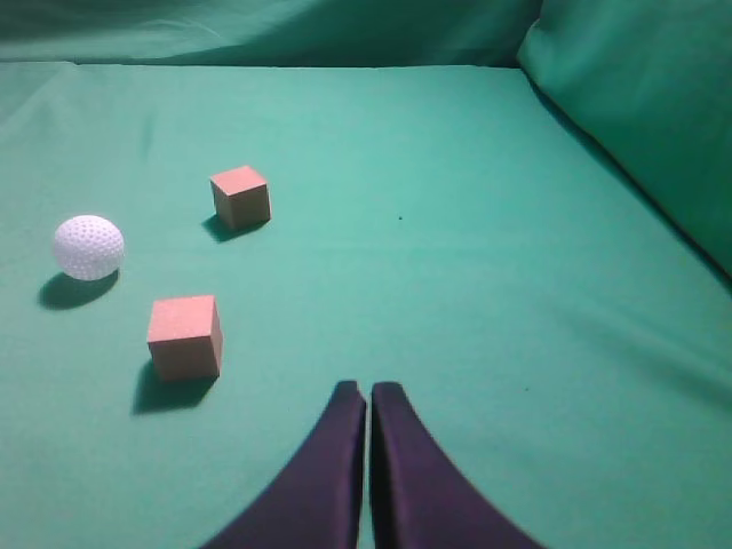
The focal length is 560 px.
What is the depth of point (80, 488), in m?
0.24
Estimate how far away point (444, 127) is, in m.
0.53
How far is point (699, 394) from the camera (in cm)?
27.4
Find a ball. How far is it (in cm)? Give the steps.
Location: (87, 245)
Endpoints: (89, 215), (89, 280)
Size in pixels = 280 - 215 = 65 px
Actual size ≈ 3.9 cm
Distance = focal length × actual size / size in pixels = 560 × 3.9 / 65 = 33.6 cm
